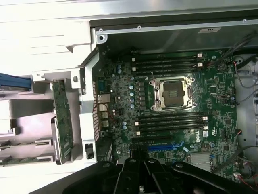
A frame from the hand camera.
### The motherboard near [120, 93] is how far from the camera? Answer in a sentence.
The motherboard near [120, 93] sits 35.2 centimeters from the camera.

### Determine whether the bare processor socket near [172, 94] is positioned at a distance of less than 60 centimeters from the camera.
yes

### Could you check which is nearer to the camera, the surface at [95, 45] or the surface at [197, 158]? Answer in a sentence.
In the comparison between the surface at [95, 45] and the surface at [197, 158], the closer to the camera is the surface at [95, 45].

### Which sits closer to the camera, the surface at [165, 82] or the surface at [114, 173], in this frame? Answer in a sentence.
Comparing the surface at [165, 82] and the surface at [114, 173], the smaller distance from the camera belongs to the surface at [114, 173].

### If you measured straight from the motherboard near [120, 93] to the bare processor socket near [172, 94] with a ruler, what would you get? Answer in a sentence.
In the real scene, the motherboard near [120, 93] and the bare processor socket near [172, 94] are separated by 11.4 centimeters, point to point.

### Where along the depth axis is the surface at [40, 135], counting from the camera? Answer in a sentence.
The z-distance from the camera to the surface at [40, 135] is 36.2 centimeters.

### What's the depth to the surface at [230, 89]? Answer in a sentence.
The estimated depth of the surface at [230, 89] from the camera is 35.5 centimeters.

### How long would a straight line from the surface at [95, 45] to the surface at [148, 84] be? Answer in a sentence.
A straight line from the surface at [95, 45] to the surface at [148, 84] would be 17.5 centimeters long.

